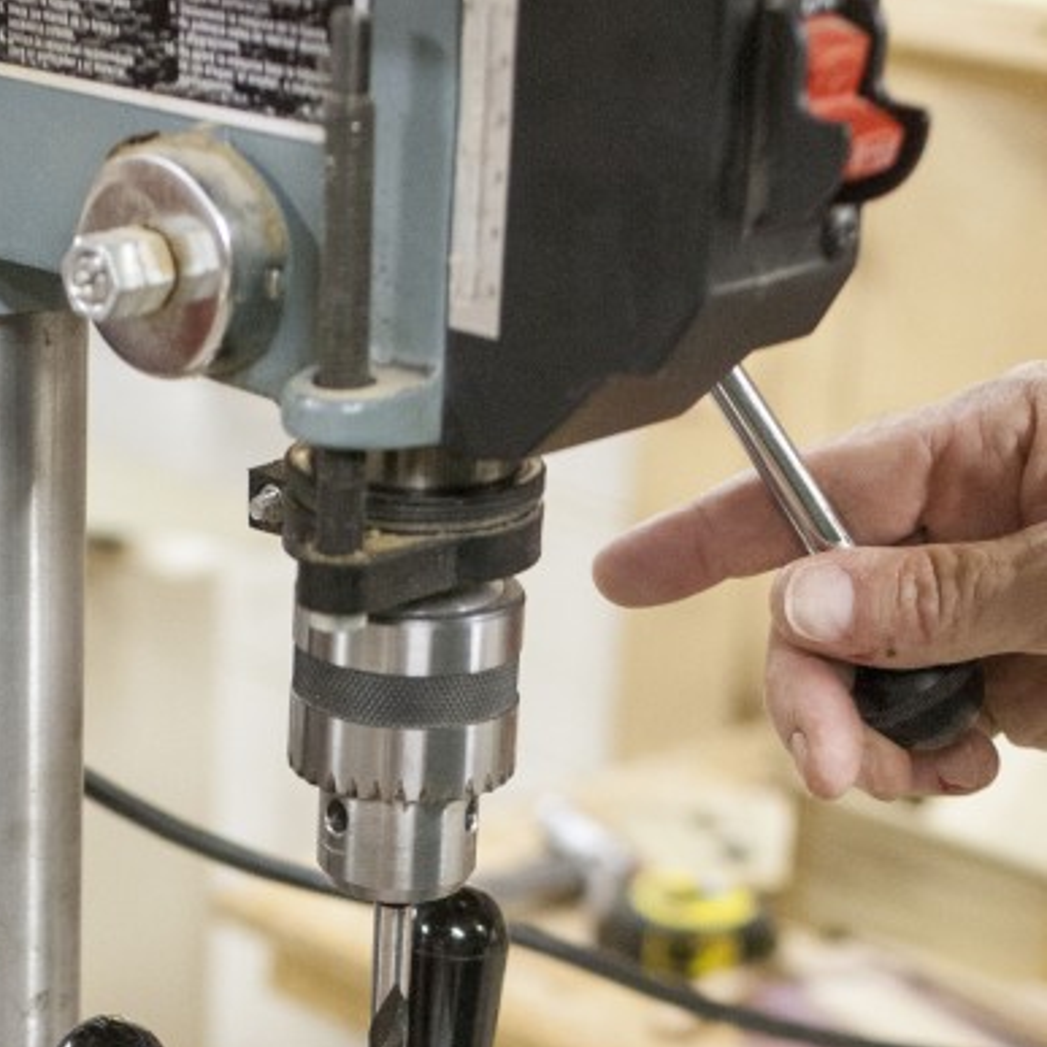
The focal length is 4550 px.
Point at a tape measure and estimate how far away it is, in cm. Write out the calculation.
Location: (685, 923)
Endpoints: (601, 915), (775, 932)
Size in pixels = sqrt((775 - 601)**2 + (932 - 915)**2) = 175 px
Real size ~ 7.7 cm
Depth = focal length * real size / size in pixels = 4550 * 7.7 / 175 = 200.2 cm
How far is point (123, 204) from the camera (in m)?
0.905
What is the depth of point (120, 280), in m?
0.886
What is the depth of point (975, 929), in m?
1.993
